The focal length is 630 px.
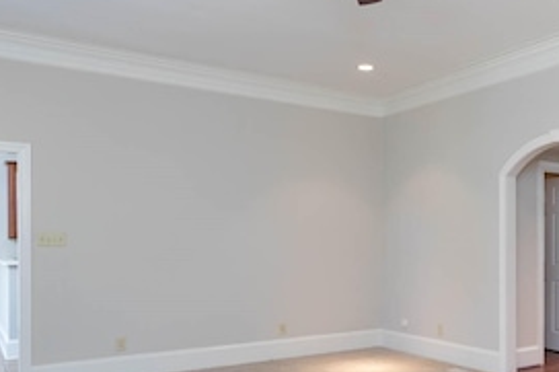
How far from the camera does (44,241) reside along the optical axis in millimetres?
5895

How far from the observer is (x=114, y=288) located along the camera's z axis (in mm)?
6092

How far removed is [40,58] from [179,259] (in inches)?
81.1

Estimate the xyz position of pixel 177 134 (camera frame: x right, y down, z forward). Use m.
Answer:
(-0.90, -0.46, 6.44)

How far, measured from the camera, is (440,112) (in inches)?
254

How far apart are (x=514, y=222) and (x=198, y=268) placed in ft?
10.1

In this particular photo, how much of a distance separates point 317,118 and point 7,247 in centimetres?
439

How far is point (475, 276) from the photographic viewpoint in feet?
19.2

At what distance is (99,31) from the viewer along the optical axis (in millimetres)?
5654

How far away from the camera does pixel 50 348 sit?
19.1 feet

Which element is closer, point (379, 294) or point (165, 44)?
point (165, 44)

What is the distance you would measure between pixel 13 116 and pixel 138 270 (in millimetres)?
1618

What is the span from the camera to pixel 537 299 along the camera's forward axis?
5950 millimetres

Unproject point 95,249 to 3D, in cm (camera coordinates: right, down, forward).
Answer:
(-156, 59, 607)

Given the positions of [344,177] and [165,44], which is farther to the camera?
[344,177]

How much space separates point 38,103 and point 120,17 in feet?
4.10

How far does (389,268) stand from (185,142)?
2572 millimetres

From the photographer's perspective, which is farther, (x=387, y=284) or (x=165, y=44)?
(x=387, y=284)

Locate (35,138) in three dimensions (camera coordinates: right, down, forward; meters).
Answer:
(-1.96, -0.36, 5.98)

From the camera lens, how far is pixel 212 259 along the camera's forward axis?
647cm

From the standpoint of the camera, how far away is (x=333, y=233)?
7.04 m
